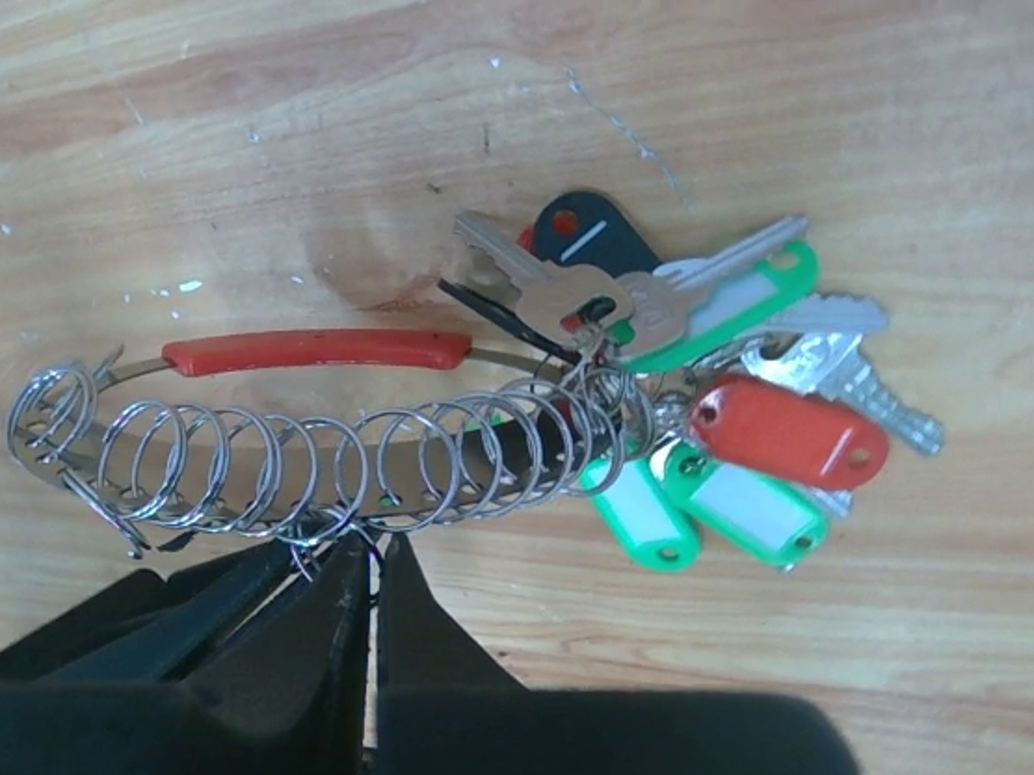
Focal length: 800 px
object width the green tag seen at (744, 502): 0.019 m
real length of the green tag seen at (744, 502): 0.048 m
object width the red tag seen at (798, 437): 0.021 m
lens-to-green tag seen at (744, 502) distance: 0.207 m
